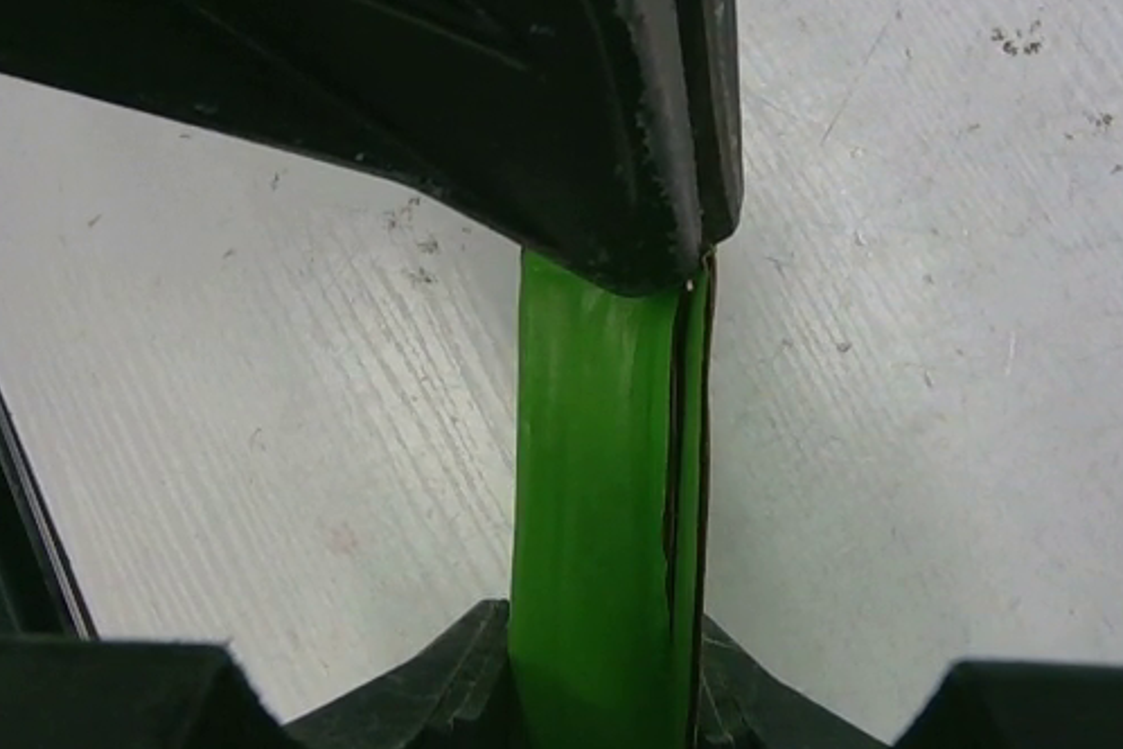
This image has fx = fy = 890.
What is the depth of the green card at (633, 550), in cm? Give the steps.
Physical span ≈ 2.4 cm
Endpoints: (515, 546), (702, 553)
Apparent span = sqrt((702 - 515)^2 + (553 - 546)^2) = 187 px
Depth = focal length * physical span / apparent span = 890 * 2.4 / 187 = 11.4 cm
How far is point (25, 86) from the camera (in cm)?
23.6
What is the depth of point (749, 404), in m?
0.204
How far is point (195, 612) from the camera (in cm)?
21.4
